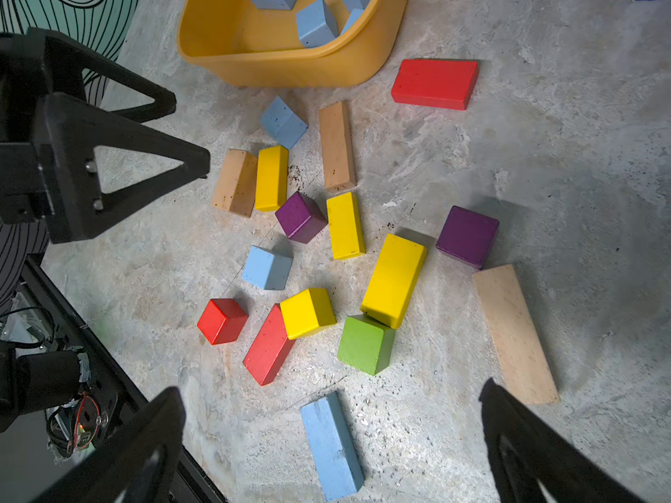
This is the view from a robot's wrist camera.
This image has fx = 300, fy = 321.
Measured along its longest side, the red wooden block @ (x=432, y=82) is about 6 cm.
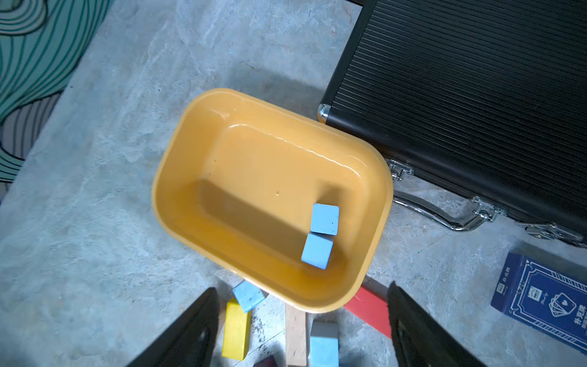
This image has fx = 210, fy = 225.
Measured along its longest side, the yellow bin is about 24 cm.
